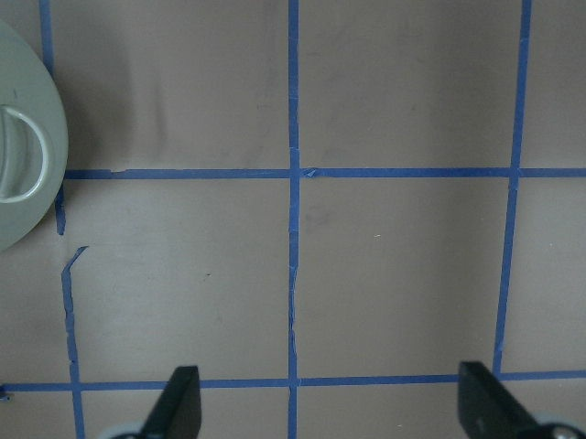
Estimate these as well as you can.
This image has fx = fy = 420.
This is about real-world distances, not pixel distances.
Operator: Estimate the distance that separates the spot at (230, 405) and the spot at (498, 333).
Robot: 32.1 centimeters
Operator: Please tell me the depth of the spot at (136, 247) as seen from the camera.
Robot: 45.1 centimeters
Operator: Based on this photo, what's the distance between the spot at (252, 91) and the spot at (60, 306)?
Robot: 31.0 centimeters
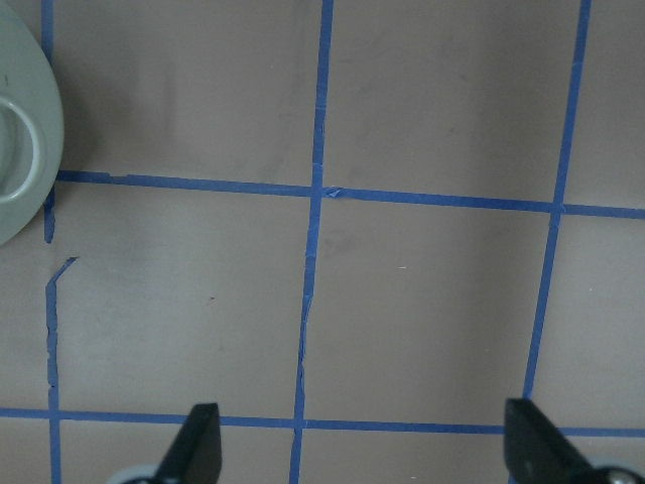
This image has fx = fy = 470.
Operator: Estimate the distance that separates the spot at (458, 147) and the spot at (243, 56).
Robot: 21.4 centimeters
Operator: Please tell me the depth of the spot at (458, 147) as seen from the camera.
Robot: 44.1 centimeters
Operator: Based on this photo, what's the distance between the spot at (114, 293) and the spot at (210, 64)?
Robot: 23.3 centimeters
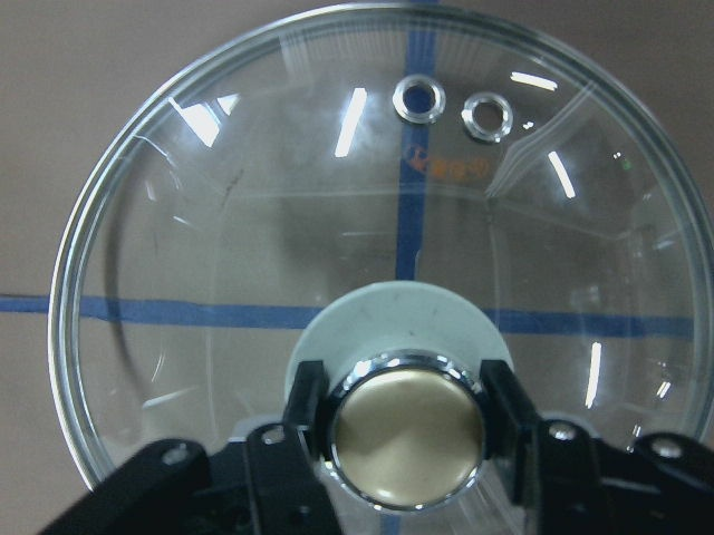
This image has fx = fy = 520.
Operator: Estimate the distance that separates the spot at (380, 348) and the spot at (413, 261).
Robot: 6.6 centimeters
Operator: Please tell me the depth of the spot at (47, 159) as seen from the camera.
Robot: 19.3 centimeters
Operator: Based on this photo, what's the distance between the spot at (47, 159) and the spot at (524, 233)?
Robot: 18.5 centimeters
